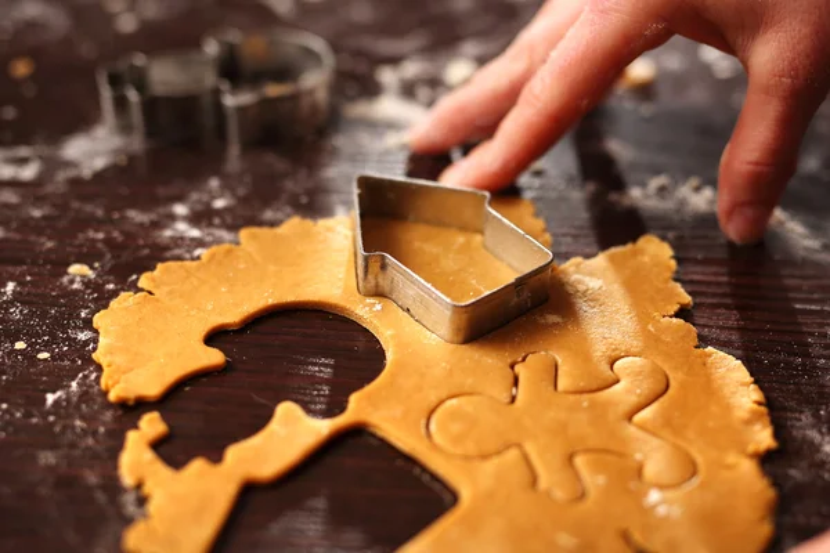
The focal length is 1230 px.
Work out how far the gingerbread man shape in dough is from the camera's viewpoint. About 12.8 inches.
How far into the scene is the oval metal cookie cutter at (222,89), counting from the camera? About 17.8 inches.
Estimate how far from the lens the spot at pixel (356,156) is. About 17.8 inches.
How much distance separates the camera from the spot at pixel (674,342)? About 13.9 inches.
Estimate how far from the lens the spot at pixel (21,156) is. About 17.3 inches.
